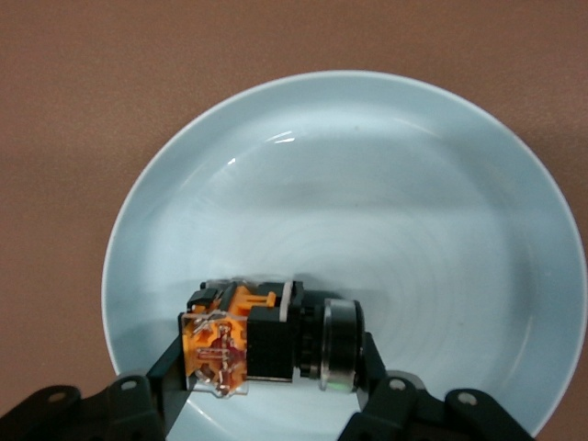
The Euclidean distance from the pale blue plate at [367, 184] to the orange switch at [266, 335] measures 7 centimetres.
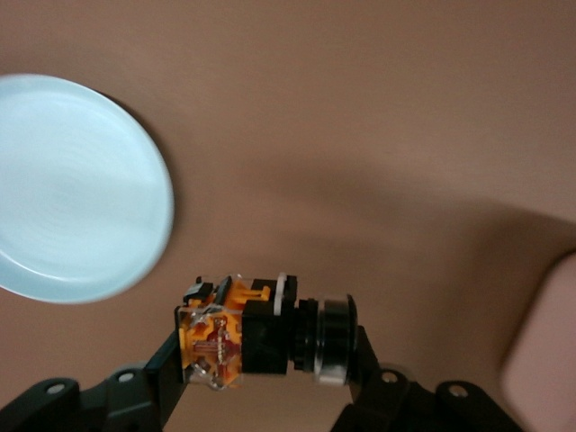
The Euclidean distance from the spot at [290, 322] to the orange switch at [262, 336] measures 1 centimetre.
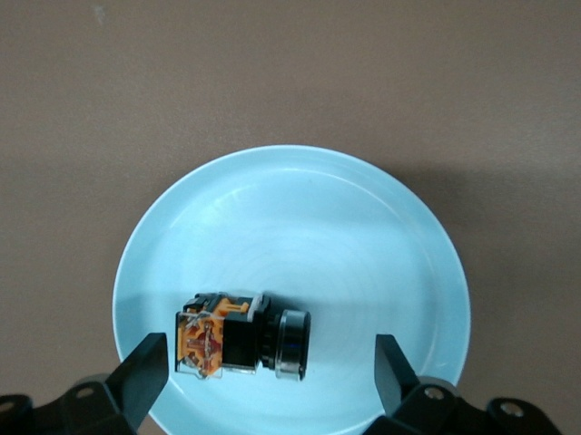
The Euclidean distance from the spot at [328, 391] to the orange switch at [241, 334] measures 7 centimetres.
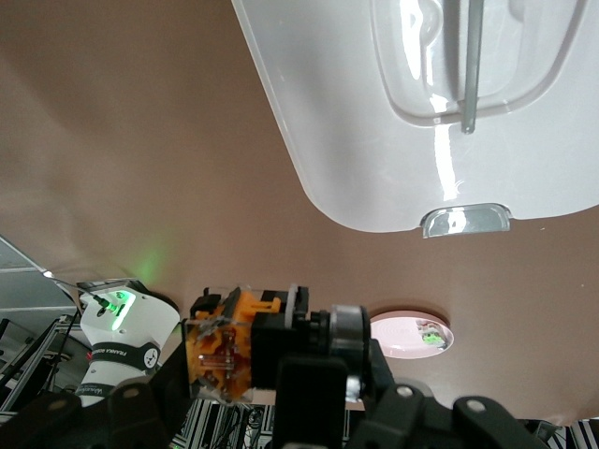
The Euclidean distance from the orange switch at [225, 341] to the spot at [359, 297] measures 55 centimetres.
